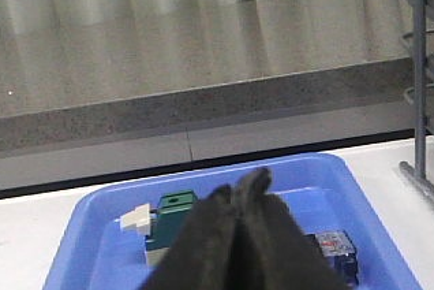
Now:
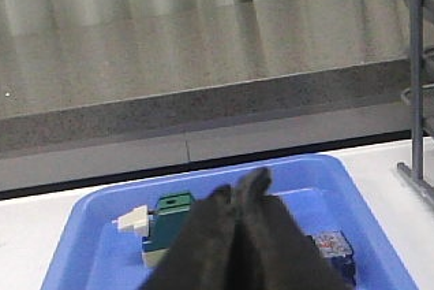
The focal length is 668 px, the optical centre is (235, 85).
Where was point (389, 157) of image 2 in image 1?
[392, 156]
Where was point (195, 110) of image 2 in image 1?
[198, 108]
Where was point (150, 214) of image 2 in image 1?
[153, 212]
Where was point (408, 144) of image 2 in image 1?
[411, 143]
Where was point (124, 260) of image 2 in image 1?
[127, 259]
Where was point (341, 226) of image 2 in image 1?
[344, 225]
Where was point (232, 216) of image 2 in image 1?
on the gripper
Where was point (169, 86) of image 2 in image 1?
[172, 85]
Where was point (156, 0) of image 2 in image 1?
out of view
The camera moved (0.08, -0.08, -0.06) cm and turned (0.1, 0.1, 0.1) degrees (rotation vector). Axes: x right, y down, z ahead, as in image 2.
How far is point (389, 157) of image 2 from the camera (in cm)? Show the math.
Same point in image 1: (392, 156)
Lens distortion: small
Without the rotation = (392, 156) rotated by (-0.1, -0.1, -0.1) degrees = (391, 157)
Shift in x = 391 − 389 = 2 px, too small to triangulate
Depth by eye ≈ 71.4 cm
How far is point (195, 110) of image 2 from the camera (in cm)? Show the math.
Same point in image 1: (198, 108)
Lens distortion: small
Without the rotation = (198, 108) rotated by (-0.1, -0.1, -0.1) degrees = (197, 109)
Shift in x = 197 − 195 = 2 px, too small to triangulate
Depth by eye ≈ 75.0 cm
